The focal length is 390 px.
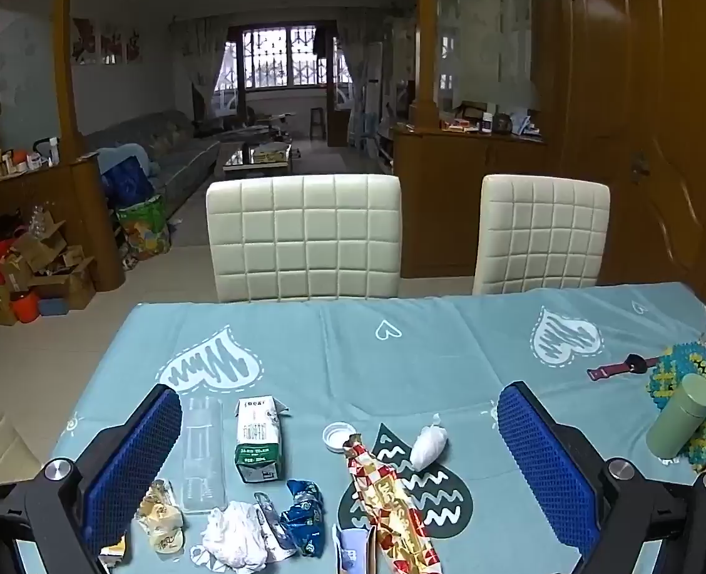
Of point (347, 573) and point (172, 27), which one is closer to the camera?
point (347, 573)

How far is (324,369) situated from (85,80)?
12.720 feet

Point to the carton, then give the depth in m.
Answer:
(260,440), 0.396 m

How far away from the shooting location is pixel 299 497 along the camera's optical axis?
351 mm

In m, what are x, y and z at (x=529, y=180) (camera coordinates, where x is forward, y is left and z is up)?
(0.803, -0.408, 0.245)

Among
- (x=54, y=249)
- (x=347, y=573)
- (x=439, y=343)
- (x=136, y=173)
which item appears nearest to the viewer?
(x=347, y=573)

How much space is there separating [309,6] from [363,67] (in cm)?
124.8

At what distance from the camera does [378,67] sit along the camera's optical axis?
4851 millimetres

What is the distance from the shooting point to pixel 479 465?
0.408m

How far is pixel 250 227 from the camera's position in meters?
0.739

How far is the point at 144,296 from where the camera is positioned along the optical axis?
6.826ft

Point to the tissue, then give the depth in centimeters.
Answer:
(240, 534), 30.5 centimeters

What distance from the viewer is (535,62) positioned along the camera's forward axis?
1.836 m

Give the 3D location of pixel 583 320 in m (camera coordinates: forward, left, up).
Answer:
(0.650, -0.447, -0.065)

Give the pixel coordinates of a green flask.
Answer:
(678, 424)

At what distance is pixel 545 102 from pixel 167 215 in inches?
117.03

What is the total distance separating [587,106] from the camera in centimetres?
152.9

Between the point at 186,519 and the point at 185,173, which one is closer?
the point at 186,519

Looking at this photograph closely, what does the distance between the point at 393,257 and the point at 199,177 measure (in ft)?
12.195

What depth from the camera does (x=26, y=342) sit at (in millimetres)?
1614
